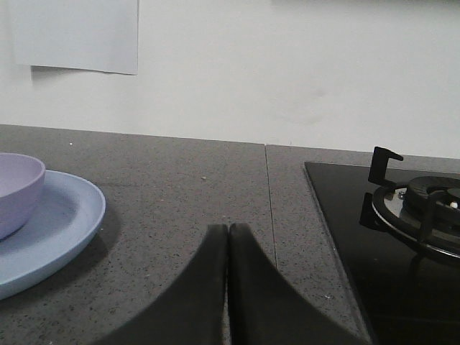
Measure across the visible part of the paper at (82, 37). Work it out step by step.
Actual size: about 20.6 cm
Edges: (13, 37), (136, 37)
Size in pixels = 136 - 13 = 123 px
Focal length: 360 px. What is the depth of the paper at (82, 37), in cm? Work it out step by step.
Depth = focal length * actual size / size in pixels = 360 * 20.6 / 123 = 60.3 cm
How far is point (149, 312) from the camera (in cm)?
6.8
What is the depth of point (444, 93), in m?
0.62
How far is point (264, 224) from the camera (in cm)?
38.0
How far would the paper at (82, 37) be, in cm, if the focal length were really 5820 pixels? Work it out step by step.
Depth = focal length * actual size / size in pixels = 5820 * 20.6 / 123 = 974.7 cm
